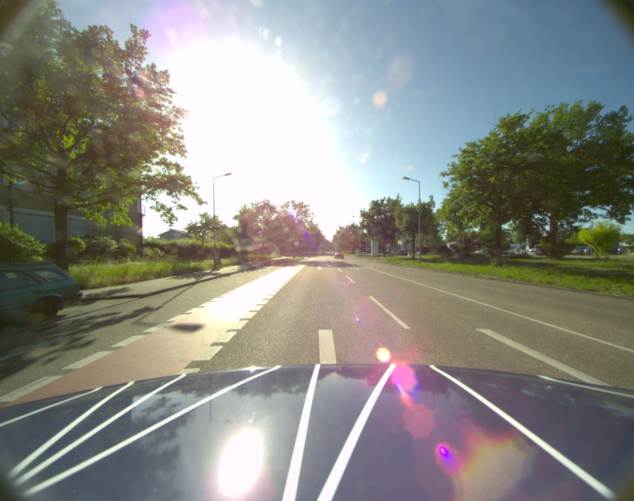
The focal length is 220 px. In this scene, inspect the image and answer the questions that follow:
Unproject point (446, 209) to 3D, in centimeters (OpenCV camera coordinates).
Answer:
(922, -316, 1602)

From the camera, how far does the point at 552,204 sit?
12060 mm

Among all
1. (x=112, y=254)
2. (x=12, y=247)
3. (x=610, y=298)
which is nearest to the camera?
(x=610, y=298)

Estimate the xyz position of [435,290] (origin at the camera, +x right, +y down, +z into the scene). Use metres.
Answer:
(4.92, 1.56, 9.32)

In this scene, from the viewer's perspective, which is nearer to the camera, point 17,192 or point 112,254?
point 17,192

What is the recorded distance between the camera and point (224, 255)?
33.2 m

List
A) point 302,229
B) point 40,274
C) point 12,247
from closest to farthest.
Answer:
point 40,274
point 12,247
point 302,229

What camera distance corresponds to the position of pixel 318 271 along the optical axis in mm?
17687

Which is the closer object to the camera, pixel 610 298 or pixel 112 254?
pixel 610 298

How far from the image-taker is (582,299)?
795cm

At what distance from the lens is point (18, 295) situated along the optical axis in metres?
5.09

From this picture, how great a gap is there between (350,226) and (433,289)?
6490 cm

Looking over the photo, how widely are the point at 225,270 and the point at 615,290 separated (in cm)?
2191

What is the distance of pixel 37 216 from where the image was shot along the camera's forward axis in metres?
16.0

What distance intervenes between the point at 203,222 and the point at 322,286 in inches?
720

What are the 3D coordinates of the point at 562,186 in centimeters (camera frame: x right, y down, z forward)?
(1228, -333, 1119)

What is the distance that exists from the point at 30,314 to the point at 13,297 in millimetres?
551

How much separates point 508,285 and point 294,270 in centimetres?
1429

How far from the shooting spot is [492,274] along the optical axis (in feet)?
43.5

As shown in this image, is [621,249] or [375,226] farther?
[375,226]

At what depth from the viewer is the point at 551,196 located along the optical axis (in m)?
12.2

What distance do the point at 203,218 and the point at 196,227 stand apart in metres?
1.81

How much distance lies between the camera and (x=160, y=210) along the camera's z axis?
14953 mm
